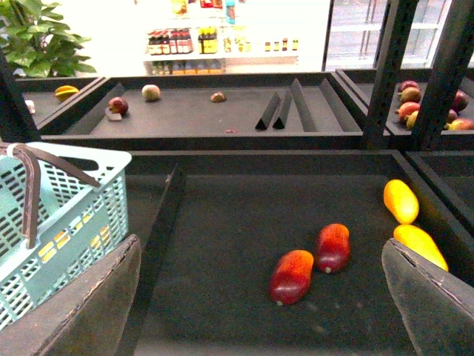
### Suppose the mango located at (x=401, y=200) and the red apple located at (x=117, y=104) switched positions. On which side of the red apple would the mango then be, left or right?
Left

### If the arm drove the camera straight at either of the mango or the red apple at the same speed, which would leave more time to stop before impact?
The red apple

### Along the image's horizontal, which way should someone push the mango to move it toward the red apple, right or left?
Left

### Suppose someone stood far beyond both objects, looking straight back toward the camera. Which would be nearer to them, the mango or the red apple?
The red apple

